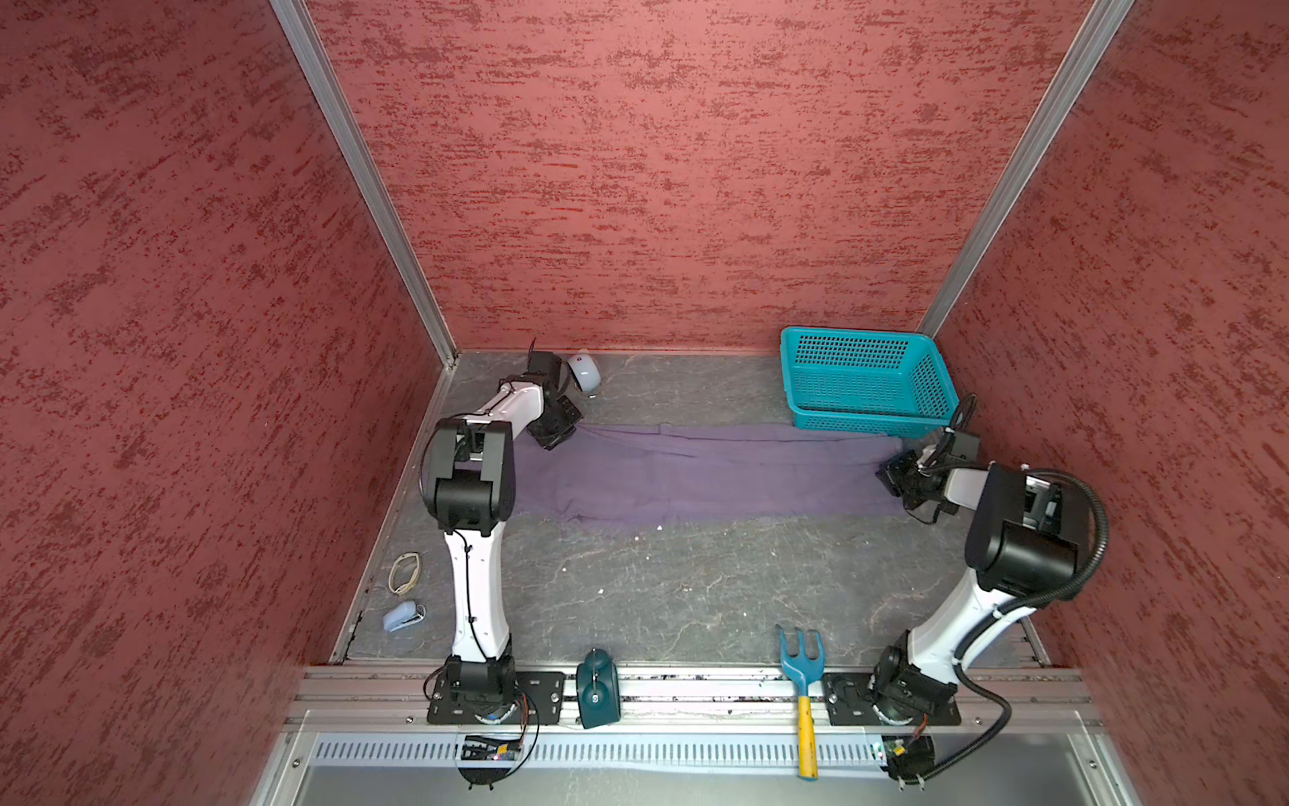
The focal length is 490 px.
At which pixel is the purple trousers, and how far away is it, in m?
(600, 477), 0.995 m
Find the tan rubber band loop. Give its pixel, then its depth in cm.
(402, 589), 84.5 cm
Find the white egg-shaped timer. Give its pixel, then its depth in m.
(586, 373), 1.098 m
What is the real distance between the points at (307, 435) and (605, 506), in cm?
51.1
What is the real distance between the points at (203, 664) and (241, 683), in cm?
8.2
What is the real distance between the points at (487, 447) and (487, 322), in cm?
69.3
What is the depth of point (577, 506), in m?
0.959
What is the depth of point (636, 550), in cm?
91.4
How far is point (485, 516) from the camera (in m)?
0.595
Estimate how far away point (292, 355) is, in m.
0.742
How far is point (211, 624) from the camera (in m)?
0.612
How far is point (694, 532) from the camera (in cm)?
93.9
